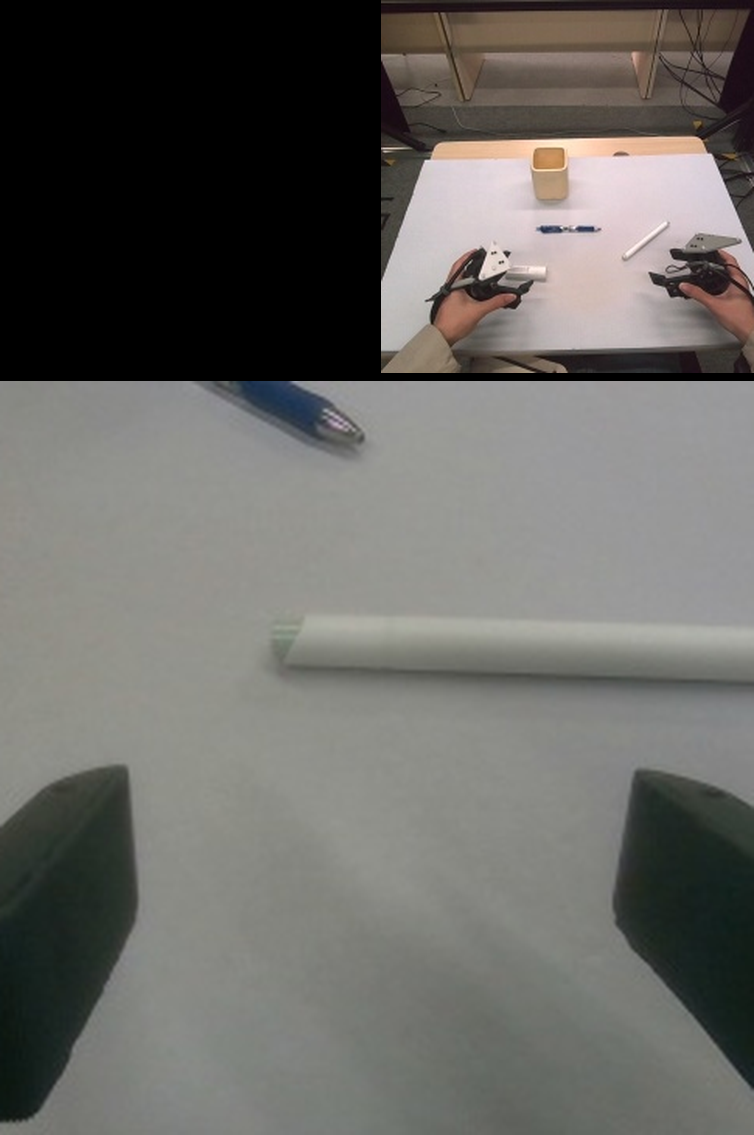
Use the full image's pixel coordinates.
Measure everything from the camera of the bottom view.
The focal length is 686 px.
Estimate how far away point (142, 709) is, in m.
0.17
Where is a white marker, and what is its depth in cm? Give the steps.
Pixel: (598, 655)
Edge pixels: (599, 677), (600, 623)
Span in the image = sqrt((600 - 599)**2 + (677 - 623)**2) = 54 px
Real span ~ 1.2 cm
Depth = focal length * real span / span in the image = 686 * 1.2 / 54 = 15.2 cm
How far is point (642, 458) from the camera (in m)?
0.21
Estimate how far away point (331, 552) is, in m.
0.19
